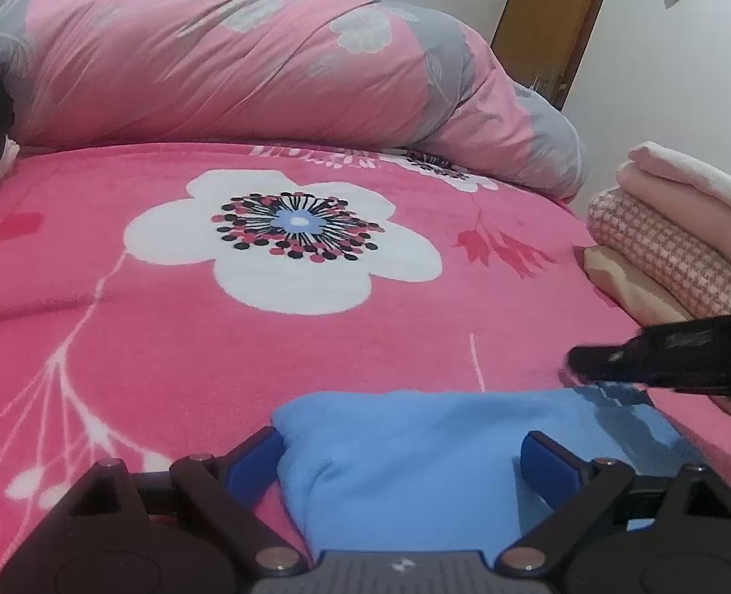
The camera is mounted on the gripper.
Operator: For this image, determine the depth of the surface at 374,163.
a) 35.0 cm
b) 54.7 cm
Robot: b) 54.7 cm
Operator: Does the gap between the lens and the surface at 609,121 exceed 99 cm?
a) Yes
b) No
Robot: a) Yes
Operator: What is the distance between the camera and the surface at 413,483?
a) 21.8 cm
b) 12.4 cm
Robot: b) 12.4 cm
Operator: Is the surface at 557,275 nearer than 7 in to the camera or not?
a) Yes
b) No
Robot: b) No
